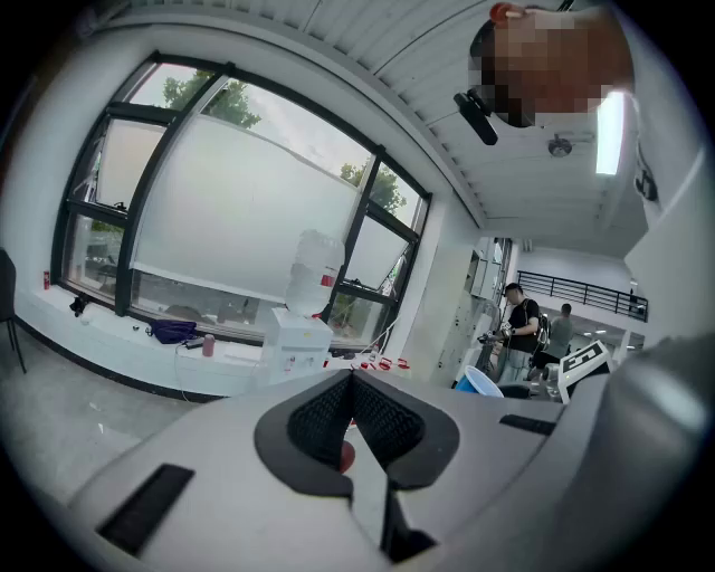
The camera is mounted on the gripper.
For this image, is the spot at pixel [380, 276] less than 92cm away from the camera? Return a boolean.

False

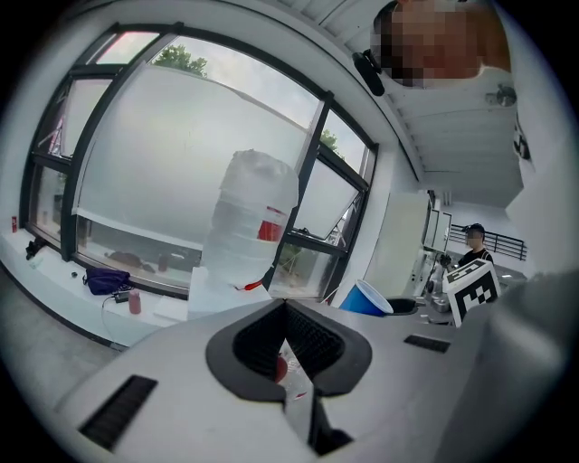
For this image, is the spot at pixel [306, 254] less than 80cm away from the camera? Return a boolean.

False

